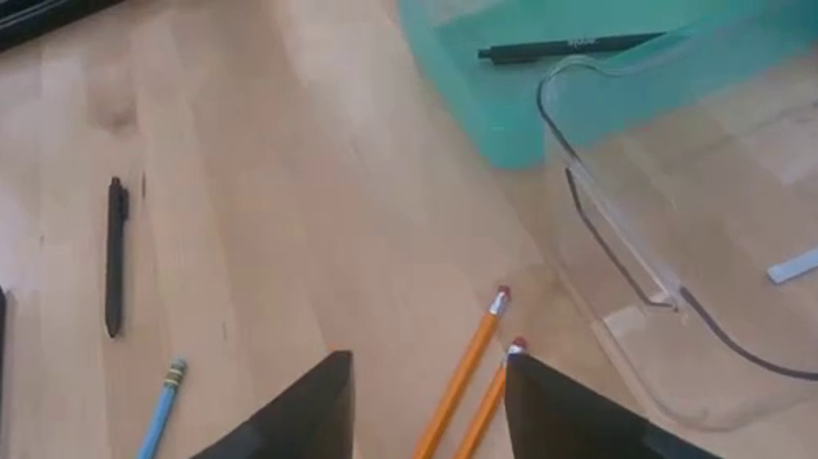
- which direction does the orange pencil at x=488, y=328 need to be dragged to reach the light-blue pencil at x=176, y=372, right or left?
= left
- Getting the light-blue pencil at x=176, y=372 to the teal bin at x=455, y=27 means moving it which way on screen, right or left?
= right
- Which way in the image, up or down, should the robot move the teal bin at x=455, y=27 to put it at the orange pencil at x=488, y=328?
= down
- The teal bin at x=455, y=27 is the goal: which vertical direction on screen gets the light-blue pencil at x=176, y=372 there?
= up
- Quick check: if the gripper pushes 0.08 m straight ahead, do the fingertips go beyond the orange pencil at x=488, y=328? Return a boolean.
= False
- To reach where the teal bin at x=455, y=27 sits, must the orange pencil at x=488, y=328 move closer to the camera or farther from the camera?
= farther
